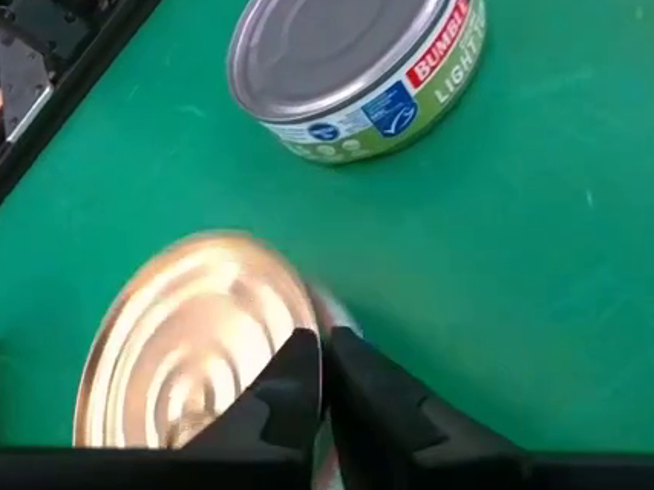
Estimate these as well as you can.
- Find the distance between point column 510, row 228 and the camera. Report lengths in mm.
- about 140 millimetres
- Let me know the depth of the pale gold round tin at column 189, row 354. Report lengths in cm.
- about 13.3 centimetres
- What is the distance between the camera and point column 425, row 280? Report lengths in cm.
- about 14.7 centimetres
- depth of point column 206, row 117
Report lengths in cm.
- about 23.7 centimetres
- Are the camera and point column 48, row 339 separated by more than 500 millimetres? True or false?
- false
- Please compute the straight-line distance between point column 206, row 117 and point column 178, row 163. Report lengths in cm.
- about 2.6 centimetres
